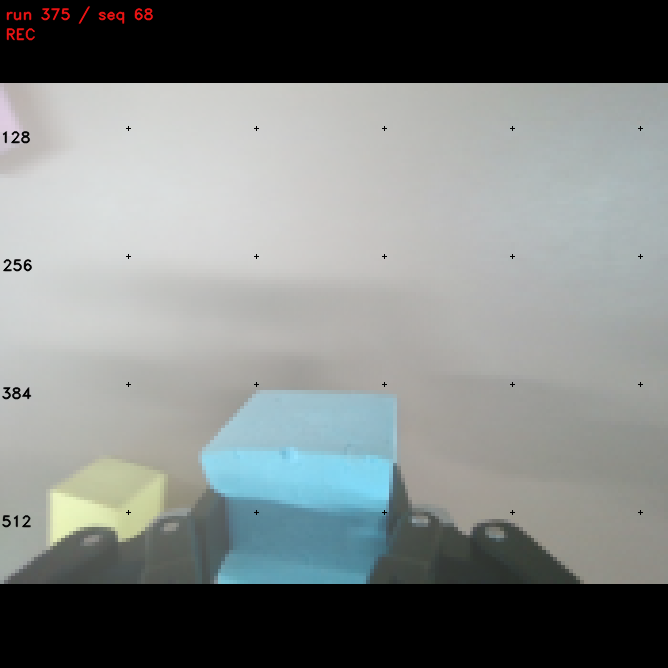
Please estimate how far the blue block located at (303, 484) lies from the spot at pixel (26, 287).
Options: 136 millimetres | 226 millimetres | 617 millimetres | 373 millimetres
373 millimetres
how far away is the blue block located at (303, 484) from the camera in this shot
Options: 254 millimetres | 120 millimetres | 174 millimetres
120 millimetres
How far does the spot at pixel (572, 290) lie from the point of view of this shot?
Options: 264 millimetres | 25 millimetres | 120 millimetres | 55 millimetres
264 millimetres
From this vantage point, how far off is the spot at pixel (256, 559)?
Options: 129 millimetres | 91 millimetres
129 millimetres
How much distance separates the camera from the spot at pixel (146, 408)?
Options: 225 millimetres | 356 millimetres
356 millimetres
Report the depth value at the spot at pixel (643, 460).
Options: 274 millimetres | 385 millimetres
274 millimetres
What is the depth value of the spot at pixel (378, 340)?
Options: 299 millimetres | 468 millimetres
299 millimetres
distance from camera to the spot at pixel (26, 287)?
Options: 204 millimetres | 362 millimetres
362 millimetres
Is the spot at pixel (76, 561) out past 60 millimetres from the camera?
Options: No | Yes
Yes
